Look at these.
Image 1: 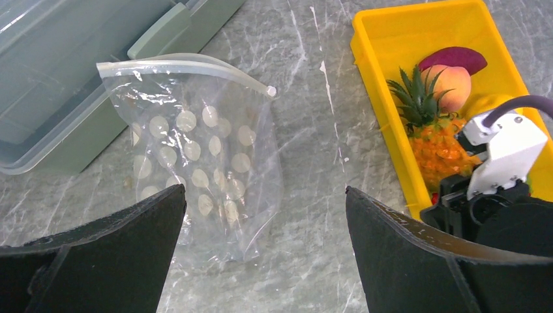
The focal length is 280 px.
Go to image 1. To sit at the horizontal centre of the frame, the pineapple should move left.
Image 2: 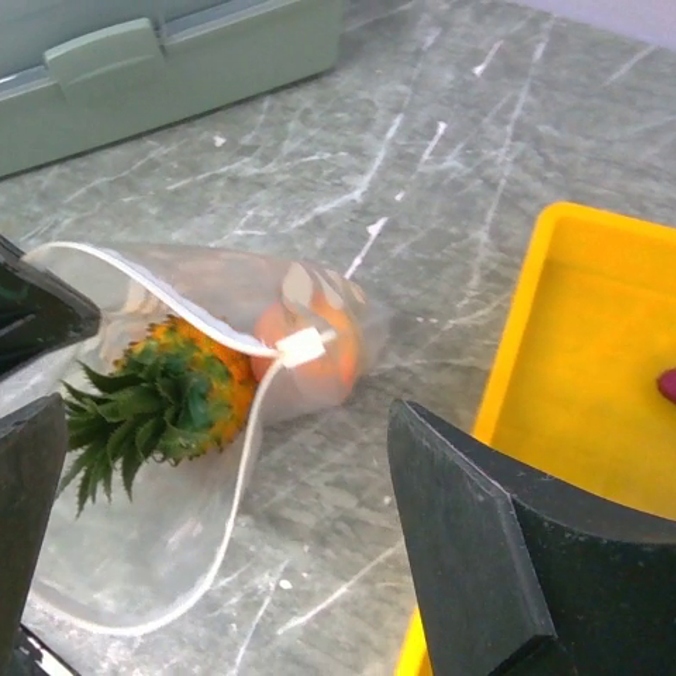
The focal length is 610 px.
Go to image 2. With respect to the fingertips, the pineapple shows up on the left side of the frame.
